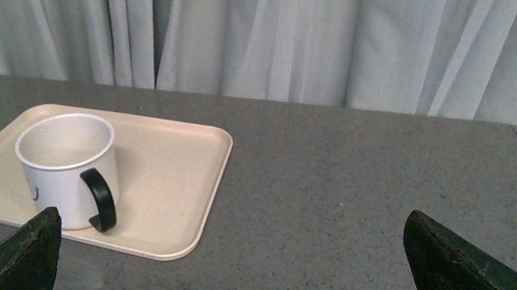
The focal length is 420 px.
After spinning the image half a turn, is the handle on the right-hand side? Return JSON.
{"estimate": "yes"}

Which way should the camera turn, right or left, for the mug to still be visible after whatever is at the centre of the current view has left the frame? Return JSON.
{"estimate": "left"}

